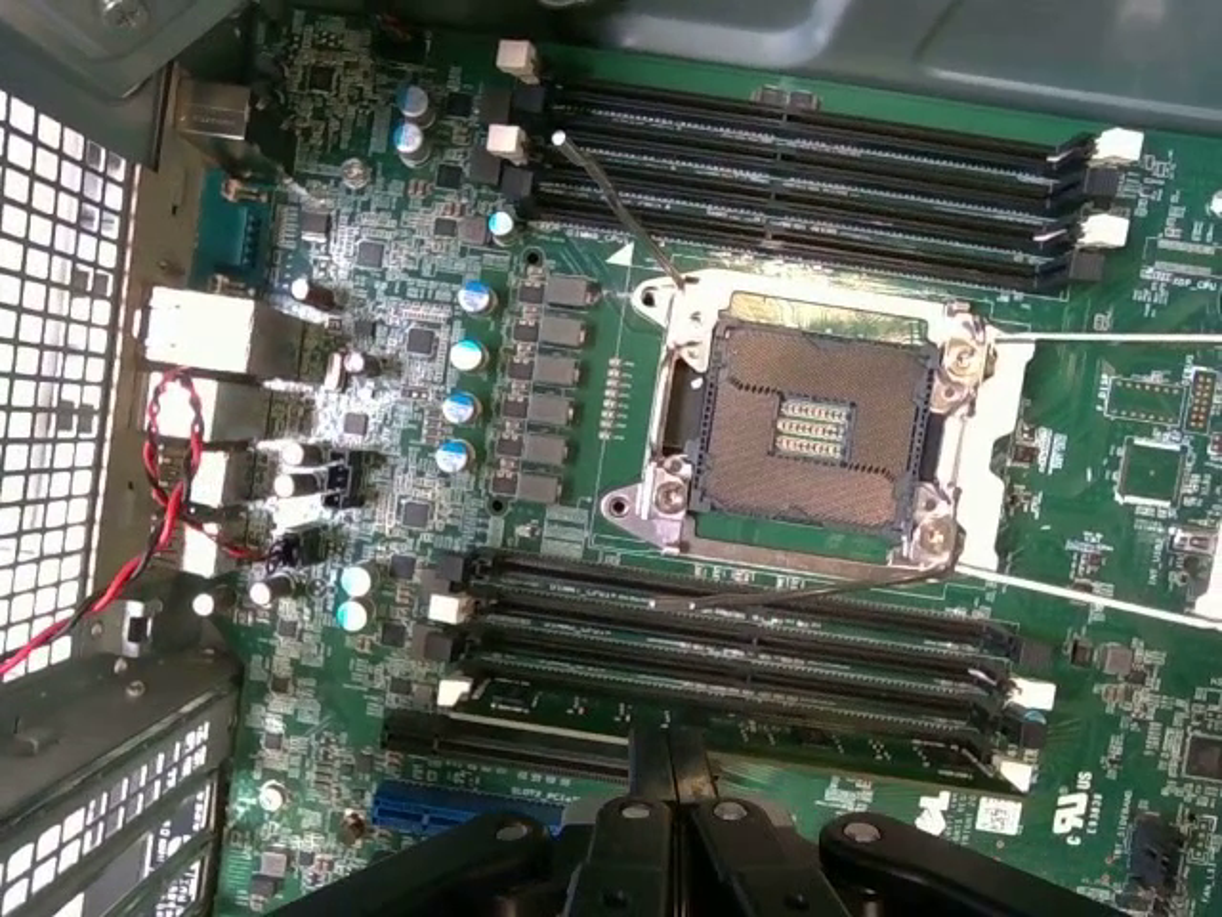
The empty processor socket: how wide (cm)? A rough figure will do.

6

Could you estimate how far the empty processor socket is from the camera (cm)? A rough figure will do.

20

